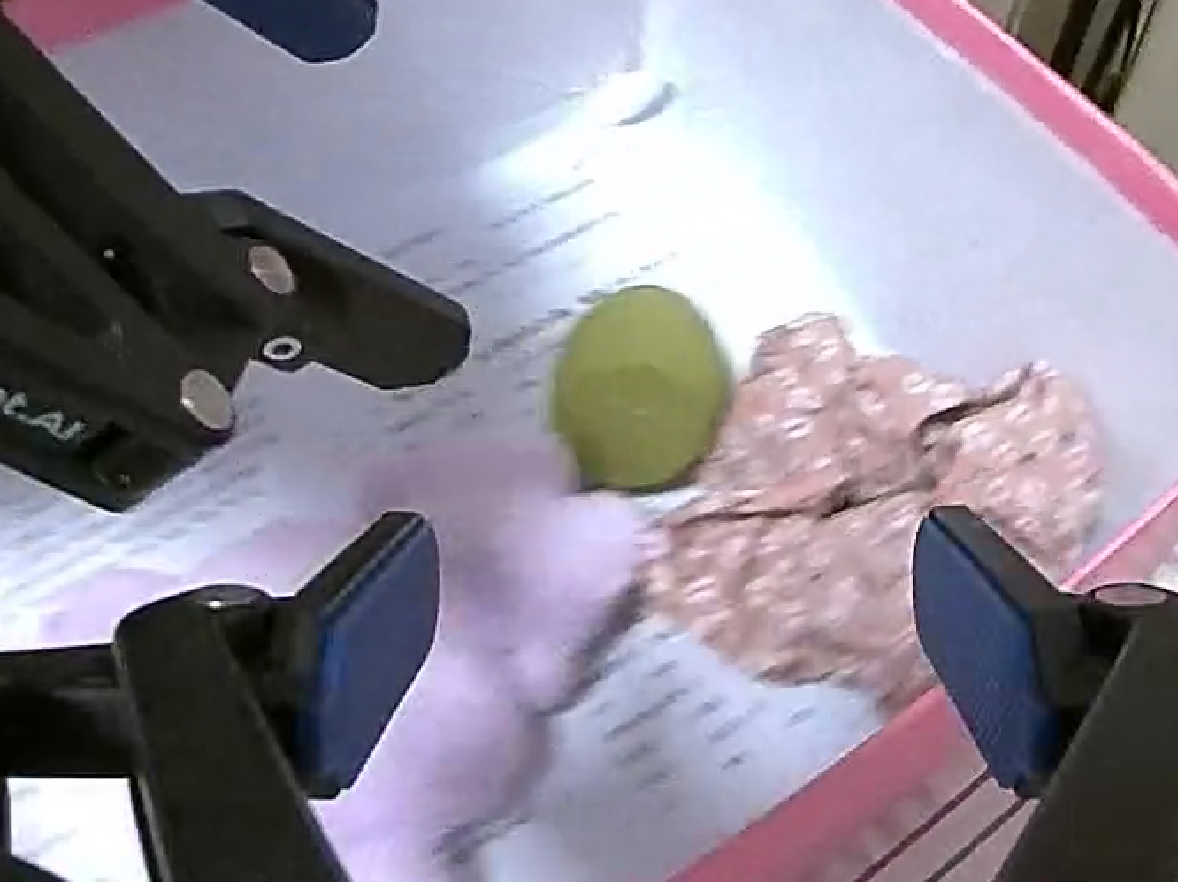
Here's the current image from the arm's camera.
Question: I'm curious how wide the green soft ball at pixel (642, 386) is. (Unit: cm)
Answer: 4.0

Question: Estimate the real-world distance between the crumpled pink floral cloth at pixel (869, 524) and the green soft ball at pixel (642, 386). (Unit: cm)
Answer: 6.3

Question: How far is the crumpled pink floral cloth at pixel (869, 524) from where the picture was taken, in cm?
Answer: 25.6

